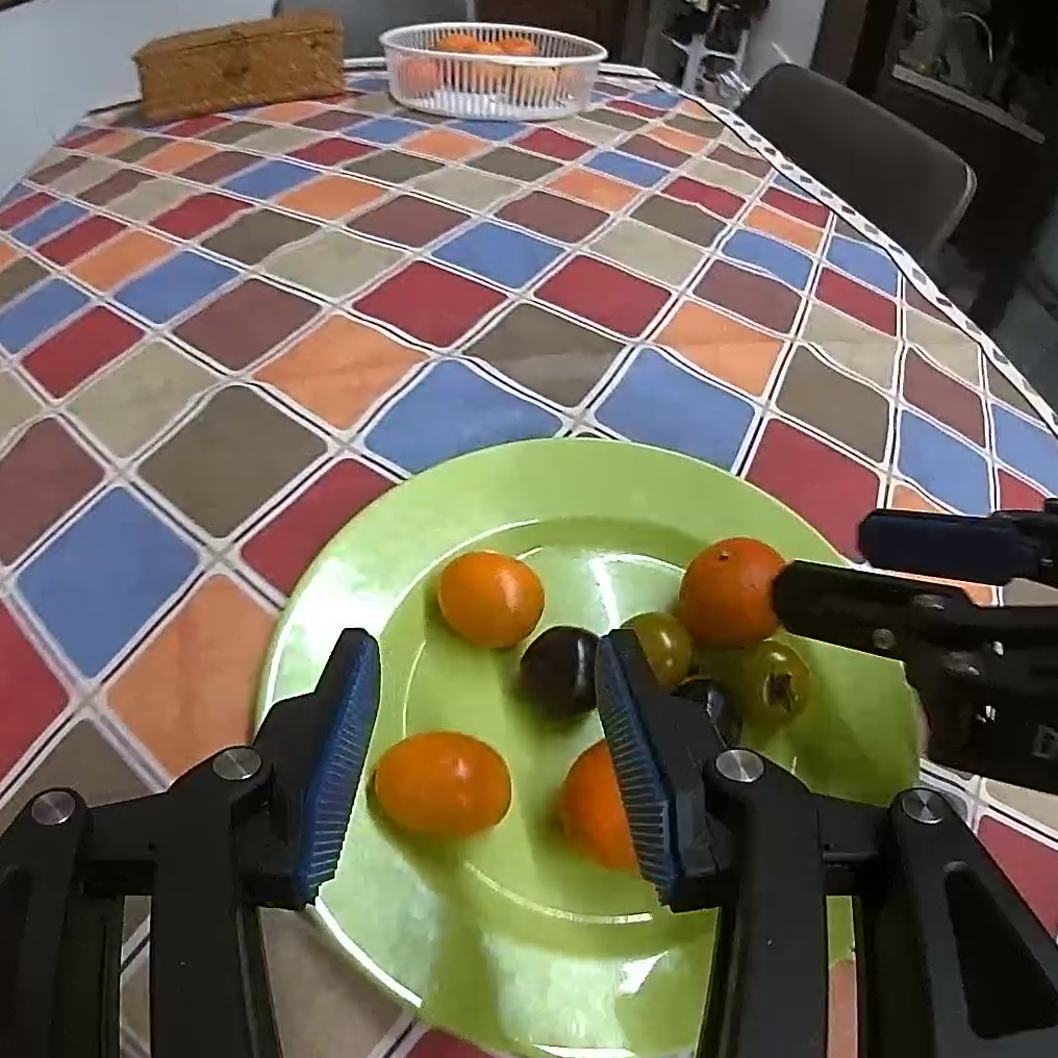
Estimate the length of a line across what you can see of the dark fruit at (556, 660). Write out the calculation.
Actual size ~ 2.9 cm
Edge pixels: (555, 719), (558, 627)
Size in the image = sqrt((558 - 555)**2 + (719 - 627)**2) = 92 px
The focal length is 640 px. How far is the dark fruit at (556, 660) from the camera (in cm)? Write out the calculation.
Depth = focal length * actual size / size in the image = 640 * 2.9 / 92 = 20.2 cm
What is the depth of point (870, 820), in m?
0.07
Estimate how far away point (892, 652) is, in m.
0.11
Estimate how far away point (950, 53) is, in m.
1.68
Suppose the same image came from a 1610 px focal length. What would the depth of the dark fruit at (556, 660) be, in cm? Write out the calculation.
Depth = focal length * actual size / size in the image = 1610 * 2.9 / 92 = 50.8 cm
